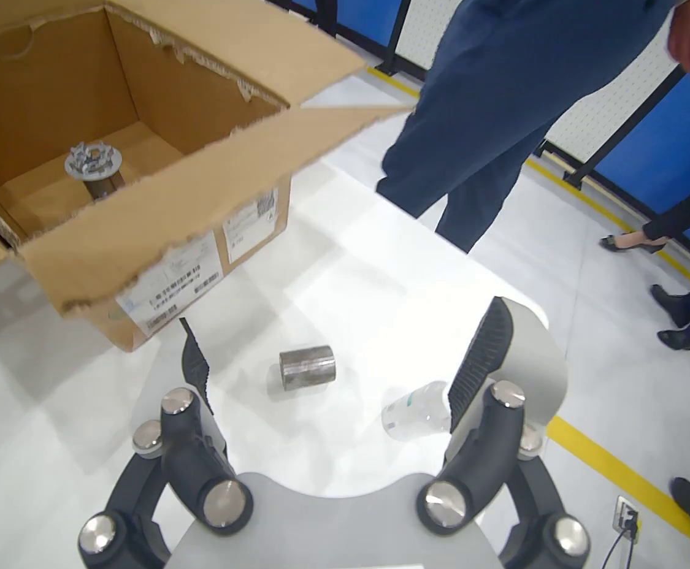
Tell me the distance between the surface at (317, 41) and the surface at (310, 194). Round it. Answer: About 0.18 metres.
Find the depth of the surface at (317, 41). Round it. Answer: About 0.31 metres.
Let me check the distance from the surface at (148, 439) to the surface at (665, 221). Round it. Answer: About 2.10 metres.
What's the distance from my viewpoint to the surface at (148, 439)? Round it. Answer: About 0.08 metres.
